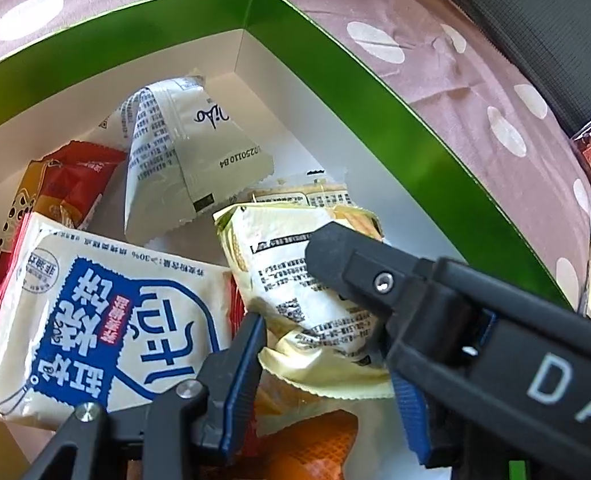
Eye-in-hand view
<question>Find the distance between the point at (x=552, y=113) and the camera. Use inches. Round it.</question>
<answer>17 inches.</answer>
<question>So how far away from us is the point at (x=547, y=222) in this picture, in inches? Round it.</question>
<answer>11 inches.</answer>
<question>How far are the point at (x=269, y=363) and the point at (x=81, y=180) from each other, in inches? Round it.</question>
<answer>4 inches.</answer>
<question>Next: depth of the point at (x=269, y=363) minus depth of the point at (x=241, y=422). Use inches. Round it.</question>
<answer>1 inch.</answer>
